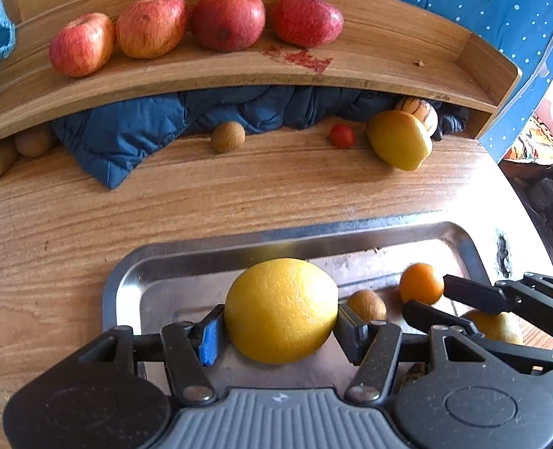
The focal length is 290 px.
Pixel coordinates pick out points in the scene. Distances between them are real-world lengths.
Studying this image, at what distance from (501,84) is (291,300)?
1.304 feet

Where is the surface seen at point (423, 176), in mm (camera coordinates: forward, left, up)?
(264, -152, 51)

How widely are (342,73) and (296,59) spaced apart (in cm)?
4.4

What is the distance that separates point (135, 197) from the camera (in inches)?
8.14

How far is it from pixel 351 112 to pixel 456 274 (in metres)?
0.20

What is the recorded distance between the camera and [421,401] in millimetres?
50

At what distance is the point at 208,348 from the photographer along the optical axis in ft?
0.34

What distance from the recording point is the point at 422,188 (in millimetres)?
255

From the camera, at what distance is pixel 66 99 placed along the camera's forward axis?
0.561 feet

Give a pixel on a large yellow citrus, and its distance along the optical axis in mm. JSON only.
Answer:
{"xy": [280, 310], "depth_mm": 116}

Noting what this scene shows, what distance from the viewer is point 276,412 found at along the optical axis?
0.171 feet

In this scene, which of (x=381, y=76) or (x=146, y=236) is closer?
(x=146, y=236)

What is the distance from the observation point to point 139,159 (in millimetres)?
218

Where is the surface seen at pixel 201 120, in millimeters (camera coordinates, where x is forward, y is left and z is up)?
(238, 67, 94)

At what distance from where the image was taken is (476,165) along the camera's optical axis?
0.30 m

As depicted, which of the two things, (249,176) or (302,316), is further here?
(249,176)

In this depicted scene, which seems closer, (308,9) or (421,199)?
(308,9)

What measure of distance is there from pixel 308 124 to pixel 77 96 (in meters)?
0.22
